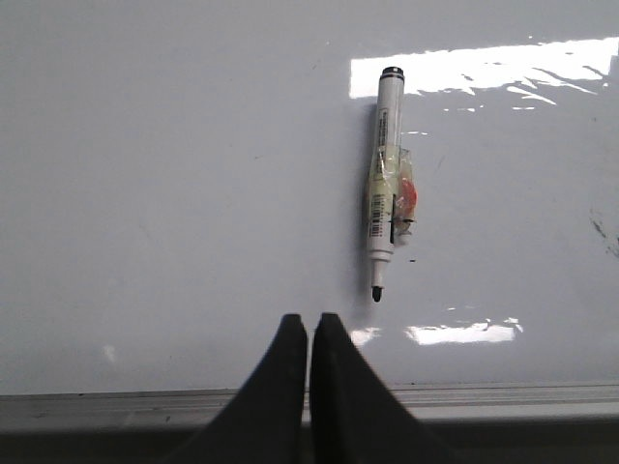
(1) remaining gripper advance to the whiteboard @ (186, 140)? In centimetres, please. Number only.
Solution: 19.3
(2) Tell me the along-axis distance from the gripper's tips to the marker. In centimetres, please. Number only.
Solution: 15.1
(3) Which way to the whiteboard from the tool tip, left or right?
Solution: left
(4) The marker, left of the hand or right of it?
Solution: right
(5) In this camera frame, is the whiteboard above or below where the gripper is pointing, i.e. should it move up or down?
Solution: up
